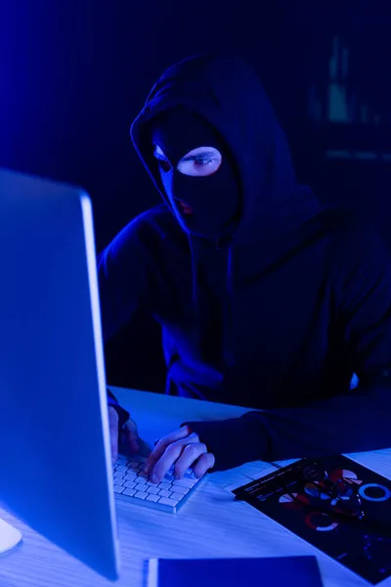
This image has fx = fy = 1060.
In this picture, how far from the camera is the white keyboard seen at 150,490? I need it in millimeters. 1577 millimeters
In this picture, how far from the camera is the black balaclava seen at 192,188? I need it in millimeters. 1983 millimeters
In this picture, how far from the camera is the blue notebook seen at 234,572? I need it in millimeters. 1403 millimeters
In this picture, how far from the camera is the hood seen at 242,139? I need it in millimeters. 1942 millimeters
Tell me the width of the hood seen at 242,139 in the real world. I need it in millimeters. 259 millimeters
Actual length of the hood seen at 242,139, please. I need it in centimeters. 38.0 centimeters
